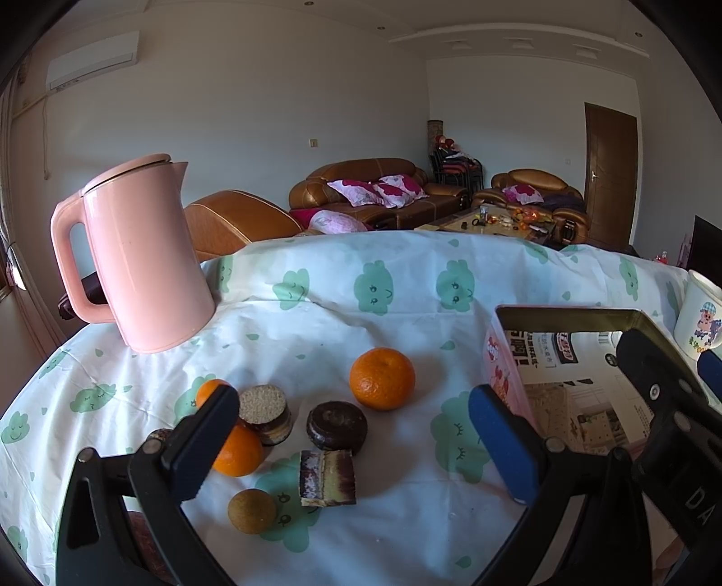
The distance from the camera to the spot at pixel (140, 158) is 0.19 metres.
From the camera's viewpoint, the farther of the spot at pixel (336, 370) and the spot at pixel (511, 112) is the spot at pixel (511, 112).
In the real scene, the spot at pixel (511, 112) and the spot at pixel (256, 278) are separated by 4.55 metres, point to point.
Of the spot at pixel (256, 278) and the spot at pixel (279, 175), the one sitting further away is the spot at pixel (279, 175).
